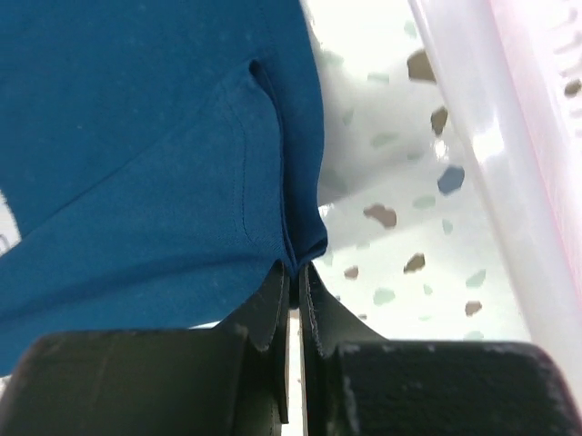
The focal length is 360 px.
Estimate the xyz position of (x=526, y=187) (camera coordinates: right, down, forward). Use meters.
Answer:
(0.114, -0.018, 0.177)

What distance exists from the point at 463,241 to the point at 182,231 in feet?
0.555

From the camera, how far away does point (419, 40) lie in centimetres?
16.3

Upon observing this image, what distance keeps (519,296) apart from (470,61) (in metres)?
0.132

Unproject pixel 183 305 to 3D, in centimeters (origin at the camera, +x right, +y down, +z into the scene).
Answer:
(-7.9, 5.6, 24.4)

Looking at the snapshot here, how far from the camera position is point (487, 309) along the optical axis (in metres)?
0.211

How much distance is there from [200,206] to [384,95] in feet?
0.408

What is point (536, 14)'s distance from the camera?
148mm

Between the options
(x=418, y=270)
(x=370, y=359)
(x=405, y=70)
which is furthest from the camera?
(x=418, y=270)

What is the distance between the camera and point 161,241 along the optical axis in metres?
0.237

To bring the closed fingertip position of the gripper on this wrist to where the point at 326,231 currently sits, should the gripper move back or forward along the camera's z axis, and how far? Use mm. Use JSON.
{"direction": "forward", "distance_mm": 66}

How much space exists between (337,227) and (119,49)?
16.0cm

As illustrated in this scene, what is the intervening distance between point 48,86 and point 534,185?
284 millimetres

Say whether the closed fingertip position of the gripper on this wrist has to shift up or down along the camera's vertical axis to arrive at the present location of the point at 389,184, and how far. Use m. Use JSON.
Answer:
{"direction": "up", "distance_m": 0.039}

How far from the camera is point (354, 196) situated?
203 mm

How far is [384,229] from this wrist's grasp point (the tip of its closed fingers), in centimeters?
7.8

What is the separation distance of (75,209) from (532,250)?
0.291m

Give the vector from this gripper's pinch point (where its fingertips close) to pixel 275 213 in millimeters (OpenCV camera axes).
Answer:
(-12, -23, 53)

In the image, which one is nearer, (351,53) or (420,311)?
(351,53)

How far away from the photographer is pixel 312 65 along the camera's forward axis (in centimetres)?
17.9

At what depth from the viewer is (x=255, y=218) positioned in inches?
8.25

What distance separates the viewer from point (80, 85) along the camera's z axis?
0.215 metres

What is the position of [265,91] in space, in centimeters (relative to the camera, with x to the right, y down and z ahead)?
(-1.7, -7.0, 18.8)

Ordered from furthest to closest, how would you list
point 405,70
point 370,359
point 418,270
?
point 418,270, point 405,70, point 370,359

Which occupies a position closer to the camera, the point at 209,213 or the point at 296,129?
the point at 296,129

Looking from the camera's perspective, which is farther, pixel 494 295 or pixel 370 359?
pixel 494 295

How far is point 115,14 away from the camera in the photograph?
191 millimetres
